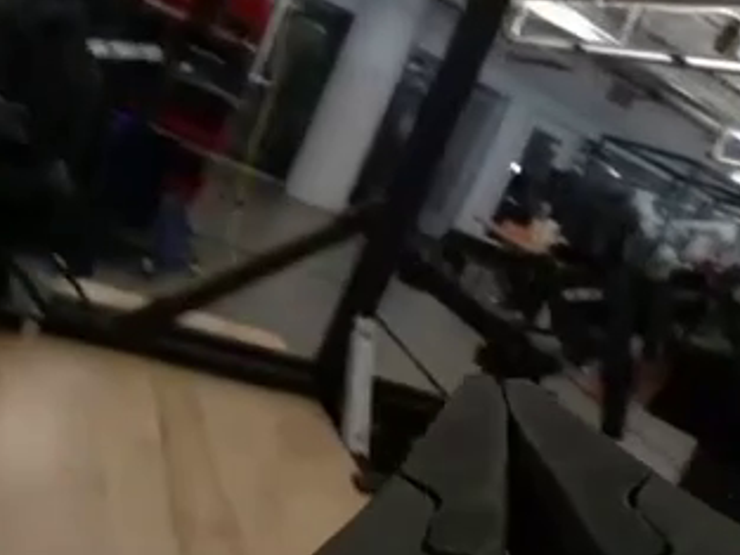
Depth estimate for point x=81, y=499, please. Give it in centimetres. Answer: 53.2
Depth estimate for point x=178, y=171, please. Give it in centimetres. Answer: 428.8
Depth estimate for point x=554, y=98, please. Give it in centimetres. Answer: 572.1
Depth estimate for point x=10, y=29, please. Give it in centimetres. Answer: 51.4
Depth estimate for point x=422, y=487, please. Give it in centimetres. Answer: 7.1
Depth estimate for point x=43, y=64, please. Give it in centimetres. Answer: 54.6
Along the viewing direction, how far away is point x=1, y=485 (centimetres)? Answer: 51.2
What is the Euclidean distance between point x=1, y=485 and point x=178, y=171 (centimetres)? Answer: 392.5
